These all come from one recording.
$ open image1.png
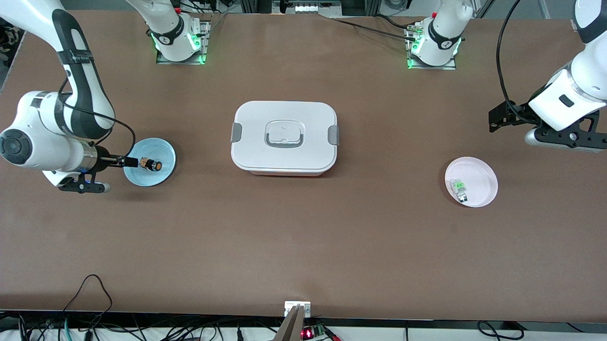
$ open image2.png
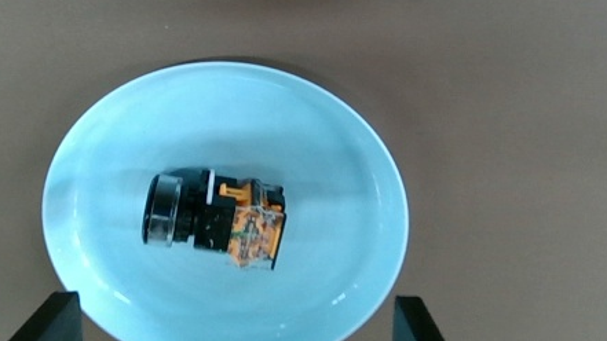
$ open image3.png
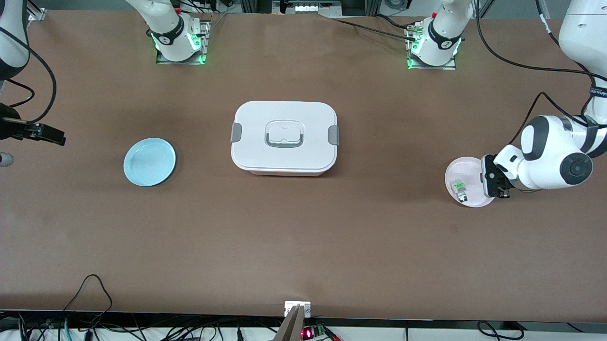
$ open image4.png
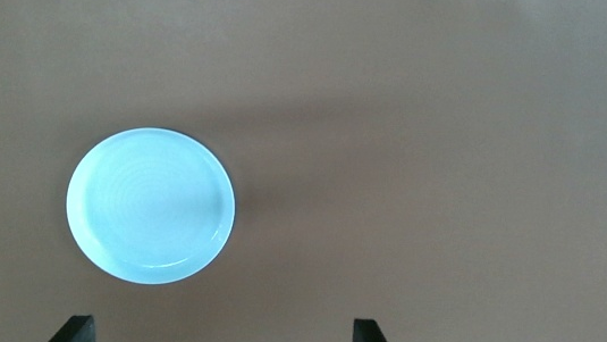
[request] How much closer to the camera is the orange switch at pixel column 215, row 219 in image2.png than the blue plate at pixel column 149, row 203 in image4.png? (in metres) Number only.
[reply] 0.25
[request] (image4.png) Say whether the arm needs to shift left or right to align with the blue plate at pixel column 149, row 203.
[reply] left
